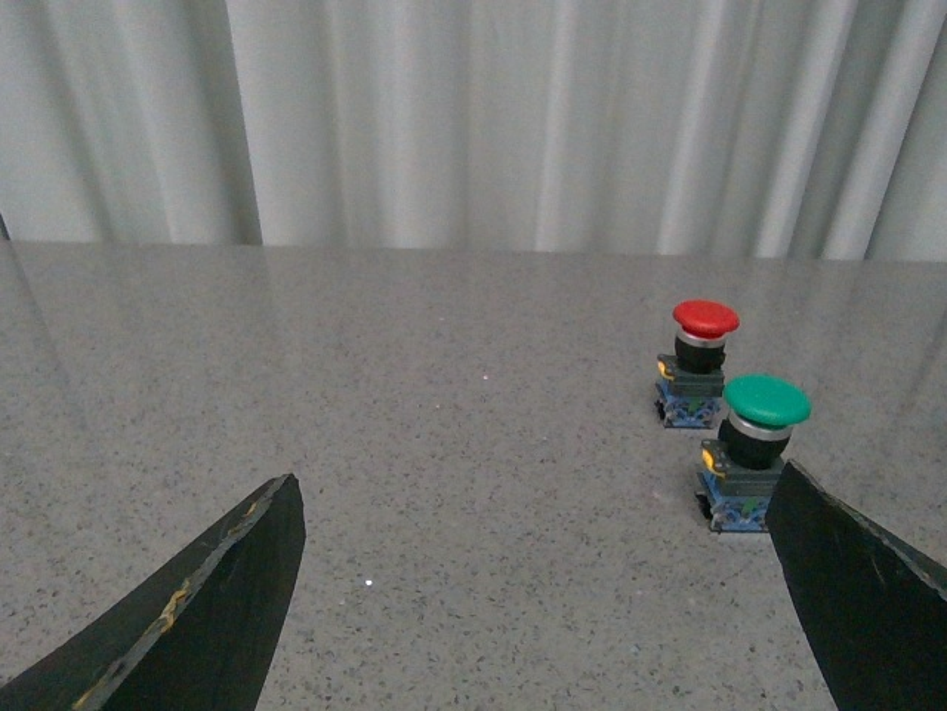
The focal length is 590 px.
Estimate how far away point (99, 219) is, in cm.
69.4
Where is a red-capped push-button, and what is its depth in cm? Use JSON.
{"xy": [705, 319], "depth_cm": 34.6}
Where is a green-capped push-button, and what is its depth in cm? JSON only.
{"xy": [767, 400], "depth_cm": 27.2}
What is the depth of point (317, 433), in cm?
36.9
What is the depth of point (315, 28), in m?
0.593
